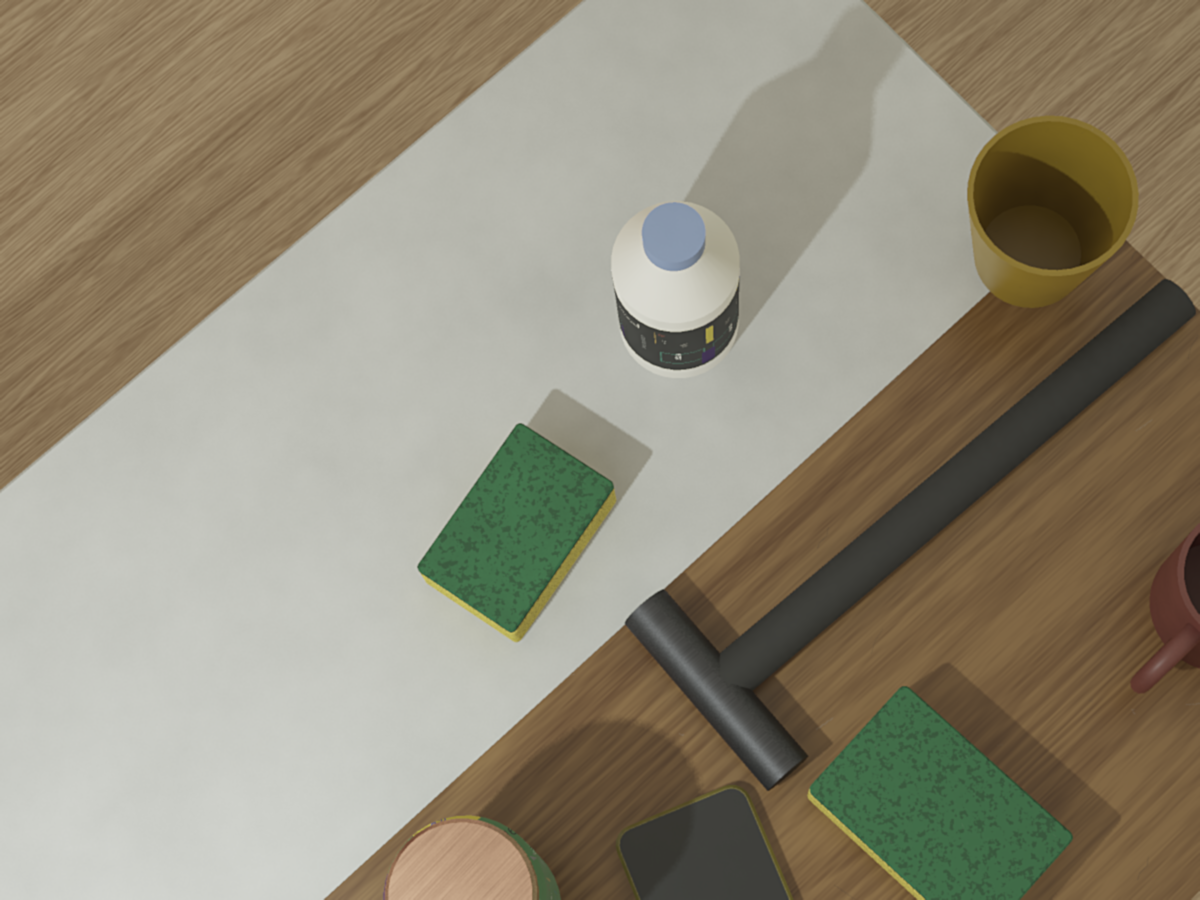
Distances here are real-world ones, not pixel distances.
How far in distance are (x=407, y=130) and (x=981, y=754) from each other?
40.95 inches

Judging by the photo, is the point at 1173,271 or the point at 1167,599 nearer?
the point at 1167,599

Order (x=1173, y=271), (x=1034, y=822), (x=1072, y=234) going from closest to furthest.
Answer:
(x=1034, y=822)
(x=1072, y=234)
(x=1173, y=271)

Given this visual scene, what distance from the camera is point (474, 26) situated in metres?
2.045

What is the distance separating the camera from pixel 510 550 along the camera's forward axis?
46.23 inches

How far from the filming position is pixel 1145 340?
1196 mm

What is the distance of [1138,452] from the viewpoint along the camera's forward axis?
1.205 meters

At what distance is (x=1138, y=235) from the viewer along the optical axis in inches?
77.46

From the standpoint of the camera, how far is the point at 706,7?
1.280 m

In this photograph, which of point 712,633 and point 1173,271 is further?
point 1173,271

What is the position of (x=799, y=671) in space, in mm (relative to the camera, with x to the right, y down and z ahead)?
(101, 112, 1187)

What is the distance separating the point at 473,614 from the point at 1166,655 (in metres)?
0.344

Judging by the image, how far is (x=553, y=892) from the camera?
43.66 inches

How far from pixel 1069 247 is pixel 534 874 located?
0.443m

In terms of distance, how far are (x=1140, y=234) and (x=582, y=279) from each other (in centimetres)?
86.2

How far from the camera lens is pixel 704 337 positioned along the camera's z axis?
3.834 ft

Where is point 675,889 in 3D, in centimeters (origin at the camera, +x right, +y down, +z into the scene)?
(3.7, 21.6, 115.5)
